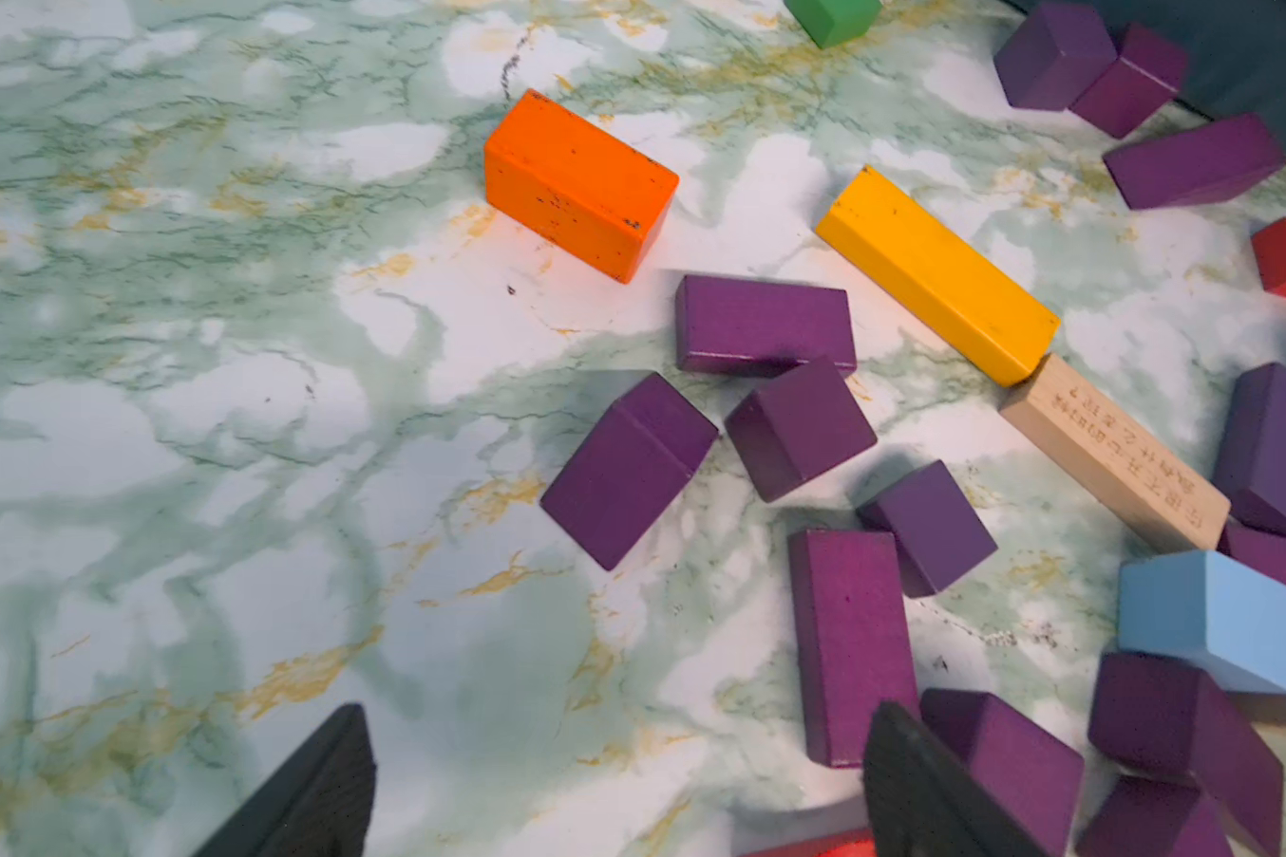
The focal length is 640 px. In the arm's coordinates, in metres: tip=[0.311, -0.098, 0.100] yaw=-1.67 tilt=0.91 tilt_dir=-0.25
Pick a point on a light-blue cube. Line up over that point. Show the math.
Light-blue cube: at (1206, 613)
Where the gripper would land: (548, 712)
Offset right in the picture: about 0.190 m
Offset up in the picture: about 0.022 m
Picture right, in the arm's axes = (cos(yaw), sin(yaw)) = (cos(-1.67), sin(-1.67)) = (-0.099, -0.995)
Picture up, in the arm's axes = (-sin(yaw), cos(yaw)) = (0.995, -0.099)
Move = offset right * picture right + offset up * picture up = 0.190 * (-0.099, -0.995) + 0.022 * (0.995, -0.099) = (0.003, -0.191) m
Goal = tip + move = (0.311, -0.098) + (0.003, -0.191) = (0.314, -0.289) m
Length of the move = sqrt(0.003^2 + (-0.191)^2) = 0.191 m
Lined up already (within 0.02 m)? 0.191 >= 0.02, so no
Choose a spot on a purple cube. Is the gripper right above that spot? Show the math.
Purple cube: at (801, 427)
Where the gripper would land: (548, 712)
Offset right in the picture: about 0.069 m
Offset up in the picture: about 0.070 m
Picture right, in the arm's axes = (cos(yaw), sin(yaw)) = (cos(-1.67), sin(-1.67)) = (-0.099, -0.995)
Picture up, in the arm's axes = (-sin(yaw), cos(yaw)) = (0.995, -0.099)
Move = offset right * picture right + offset up * picture up = 0.069 * (-0.099, -0.995) + 0.070 * (0.995, -0.099) = (0.063, -0.076) m
Goal = tip + move = (0.311, -0.098) + (0.063, -0.076) = (0.374, -0.174) m
Length of the move = sqrt(0.063^2 + (-0.076)^2) = 0.099 m
Lined up (within 0.02 m)? 0.099 >= 0.02, so no
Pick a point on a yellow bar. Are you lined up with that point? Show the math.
Yellow bar: at (890, 237)
Where the gripper would land: (548, 712)
Offset right in the picture: about 0.121 m
Offset up in the picture: about 0.148 m
Picture right, in the arm's axes = (cos(yaw), sin(yaw)) = (cos(-1.67), sin(-1.67)) = (-0.099, -0.995)
Picture up, in the arm's axes = (-sin(yaw), cos(yaw)) = (0.995, -0.099)
Move = offset right * picture right + offset up * picture up = 0.121 * (-0.099, -0.995) + 0.148 * (0.995, -0.099) = (0.135, -0.135) m
Goal = tip + move = (0.311, -0.098) + (0.135, -0.135) = (0.446, -0.233) m
Length of the move = sqrt(0.135^2 + (-0.135)^2) = 0.191 m
Lined up (within 0.02 m)? 0.191 >= 0.02, so no
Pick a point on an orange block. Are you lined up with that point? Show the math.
Orange block: at (573, 182)
Where the gripper would land: (548, 712)
Offset right in the picture: about 0.000 m
Offset up in the picture: about 0.144 m
Picture right, in the arm's axes = (cos(yaw), sin(yaw)) = (cos(-1.67), sin(-1.67)) = (-0.099, -0.995)
Picture up, in the arm's axes = (-sin(yaw), cos(yaw)) = (0.995, -0.099)
Move = offset right * picture right + offset up * picture up = 0.000 * (-0.099, -0.995) + 0.144 * (0.995, -0.099) = (0.143, -0.014) m
Goal = tip + move = (0.311, -0.098) + (0.143, -0.014) = (0.454, -0.112) m
Length of the move = sqrt(0.143^2 + (-0.014)^2) = 0.144 m
Lined up (within 0.02 m)? 0.144 >= 0.02, so no
